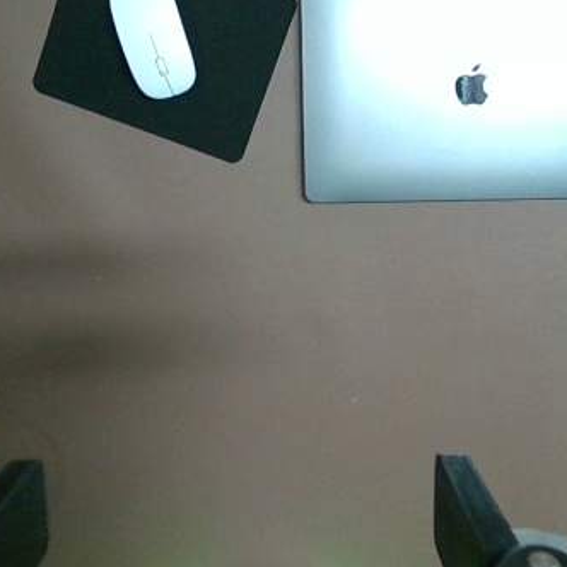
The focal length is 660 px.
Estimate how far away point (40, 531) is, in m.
0.148
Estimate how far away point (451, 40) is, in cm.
59.4
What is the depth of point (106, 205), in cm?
63.4
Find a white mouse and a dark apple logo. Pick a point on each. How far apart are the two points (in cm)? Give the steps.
White mouse: at (152, 38), depth ≈ 58.4 cm
Dark apple logo: at (472, 84), depth ≈ 60.1 cm
Difference across the image ≈ 28.9 cm
Depth difference = 60.1 - 58.4 = 1.7 cm
Distance = √(difference across the image² + depth difference²) = √(28.9² + 1.7²) = 28.9 cm
